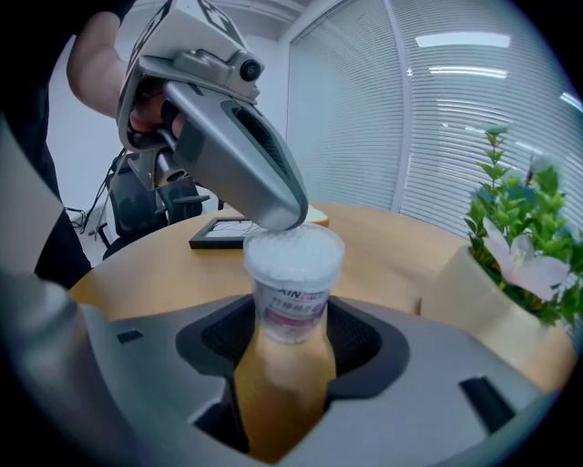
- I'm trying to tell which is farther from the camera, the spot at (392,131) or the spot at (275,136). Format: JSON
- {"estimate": "spot at (392,131)"}
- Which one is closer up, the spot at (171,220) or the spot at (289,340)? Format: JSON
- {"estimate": "spot at (289,340)"}
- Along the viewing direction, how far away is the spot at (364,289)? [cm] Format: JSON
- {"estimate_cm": 14.1}
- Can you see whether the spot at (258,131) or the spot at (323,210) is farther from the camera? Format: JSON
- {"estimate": "spot at (323,210)"}
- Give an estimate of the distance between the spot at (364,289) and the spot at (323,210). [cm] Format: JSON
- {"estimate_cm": 33.2}
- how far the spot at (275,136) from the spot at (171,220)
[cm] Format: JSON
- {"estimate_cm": 113.7}
